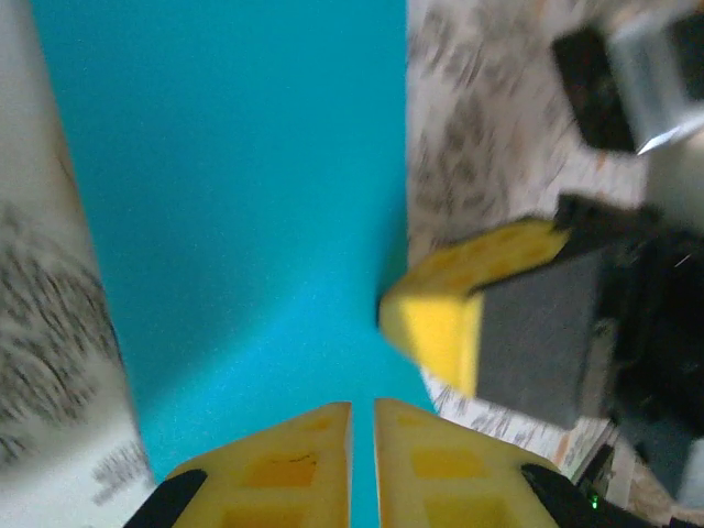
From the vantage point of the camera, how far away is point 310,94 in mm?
113

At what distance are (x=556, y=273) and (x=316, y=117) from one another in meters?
0.078

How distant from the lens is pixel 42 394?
0.269 ft

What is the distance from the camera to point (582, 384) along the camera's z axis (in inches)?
5.15

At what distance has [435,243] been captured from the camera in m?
0.167

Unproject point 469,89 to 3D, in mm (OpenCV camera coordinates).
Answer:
(43, -67, 164)

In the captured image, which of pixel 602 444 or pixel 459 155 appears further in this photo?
pixel 602 444

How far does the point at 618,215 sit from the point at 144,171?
143mm

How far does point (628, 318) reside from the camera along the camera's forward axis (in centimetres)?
12.8

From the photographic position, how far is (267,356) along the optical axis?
0.394ft

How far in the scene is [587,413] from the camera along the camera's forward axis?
13.5cm

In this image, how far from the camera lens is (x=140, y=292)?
3.62 inches

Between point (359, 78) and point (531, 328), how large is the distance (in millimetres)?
87

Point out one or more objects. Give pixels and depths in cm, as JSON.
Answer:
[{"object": "paper", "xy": [242, 220], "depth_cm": 10.6}]

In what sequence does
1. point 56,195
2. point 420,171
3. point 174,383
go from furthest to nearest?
1. point 420,171
2. point 174,383
3. point 56,195

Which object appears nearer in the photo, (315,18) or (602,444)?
(315,18)

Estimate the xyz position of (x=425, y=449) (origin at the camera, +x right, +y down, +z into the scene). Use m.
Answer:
(0.012, 0.031, 0.071)

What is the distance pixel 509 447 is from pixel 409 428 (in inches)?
0.67
